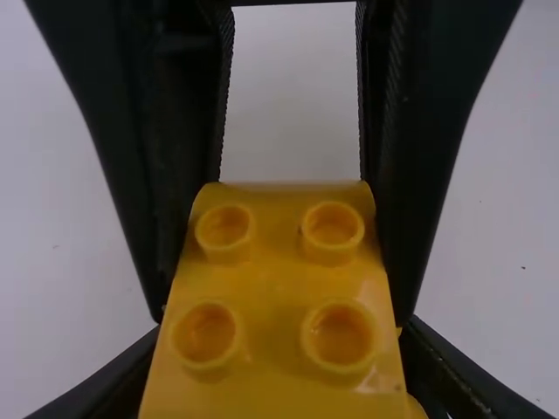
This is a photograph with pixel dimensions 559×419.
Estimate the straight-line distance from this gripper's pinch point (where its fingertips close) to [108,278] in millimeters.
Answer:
65

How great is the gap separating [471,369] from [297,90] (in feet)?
0.51

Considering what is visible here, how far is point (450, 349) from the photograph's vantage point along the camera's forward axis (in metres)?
0.07

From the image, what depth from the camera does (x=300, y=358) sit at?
45 millimetres

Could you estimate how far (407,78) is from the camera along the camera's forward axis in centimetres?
4.3

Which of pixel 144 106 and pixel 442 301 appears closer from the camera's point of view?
pixel 144 106

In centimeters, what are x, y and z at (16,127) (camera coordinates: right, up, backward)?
(-13.3, 4.2, -16.6)

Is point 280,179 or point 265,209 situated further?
point 280,179

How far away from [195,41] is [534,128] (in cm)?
16.1

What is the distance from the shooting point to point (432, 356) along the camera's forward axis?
0.07 meters

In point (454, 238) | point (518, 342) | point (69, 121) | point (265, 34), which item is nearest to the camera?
point (518, 342)

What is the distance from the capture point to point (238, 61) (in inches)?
7.92

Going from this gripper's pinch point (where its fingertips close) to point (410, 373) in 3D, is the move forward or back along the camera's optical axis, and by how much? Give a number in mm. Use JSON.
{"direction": "back", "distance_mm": 28}

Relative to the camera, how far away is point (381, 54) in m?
0.08

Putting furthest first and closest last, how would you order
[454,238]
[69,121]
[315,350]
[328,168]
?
1. [69,121]
2. [328,168]
3. [454,238]
4. [315,350]

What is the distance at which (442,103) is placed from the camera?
0.04 meters

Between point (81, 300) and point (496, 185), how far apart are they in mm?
160

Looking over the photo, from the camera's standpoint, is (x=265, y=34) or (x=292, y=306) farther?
(x=265, y=34)

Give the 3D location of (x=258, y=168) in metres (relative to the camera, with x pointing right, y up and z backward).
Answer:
(-0.012, 0.019, -0.146)

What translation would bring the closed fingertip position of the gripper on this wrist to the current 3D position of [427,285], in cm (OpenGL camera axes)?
(4.6, 1.0, -1.7)

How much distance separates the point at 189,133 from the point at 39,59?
0.20 meters

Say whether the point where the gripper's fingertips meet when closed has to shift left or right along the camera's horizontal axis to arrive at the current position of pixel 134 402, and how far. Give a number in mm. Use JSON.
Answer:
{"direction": "left", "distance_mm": 26}

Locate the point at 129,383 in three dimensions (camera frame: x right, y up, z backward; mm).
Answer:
(-28, -30, -60)

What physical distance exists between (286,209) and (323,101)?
12.9 centimetres

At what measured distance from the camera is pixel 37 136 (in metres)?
0.16

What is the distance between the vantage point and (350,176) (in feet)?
0.47

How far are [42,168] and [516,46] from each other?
0.884ft
